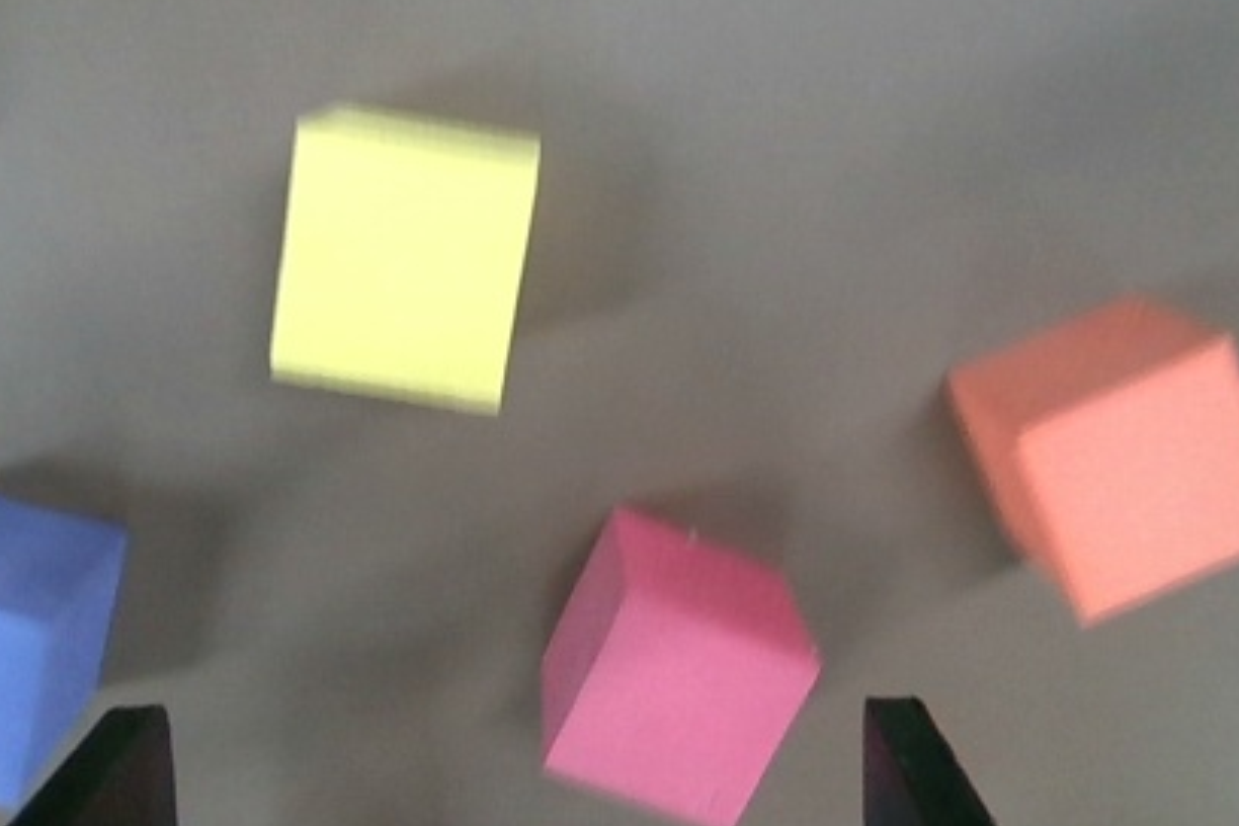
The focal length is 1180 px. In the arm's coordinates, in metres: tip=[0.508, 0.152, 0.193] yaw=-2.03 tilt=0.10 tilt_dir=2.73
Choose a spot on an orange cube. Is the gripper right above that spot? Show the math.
Orange cube: pixel (1119, 457)
Going straight down, the gripper lands at: (550, 348)
Gap right in the image ≈ 0.153 m
Gap up in the image ≈ -0.018 m
Image right, in the arm's axes = (cos(yaw), sin(yaw)) = (cos(-2.03), sin(-2.03)) = (-0.443, -0.896)
Image up, in the arm's axes = (-sin(yaw), cos(yaw)) = (0.896, -0.443)
Move = gap right · image right + gap up · image up = 0.153 · (-0.443, -0.896) + (-0.018) · (0.896, -0.443) = (-0.084, -0.129) m
Target = tip + move = (0.508, 0.152) + (-0.084, -0.129) = (0.424, 0.023) m
Length of the move = √((-0.084)² + (-0.129)²) = 0.154 m
Lined up (within 0.02 m)? 0.154 ≥ 0.02, so no
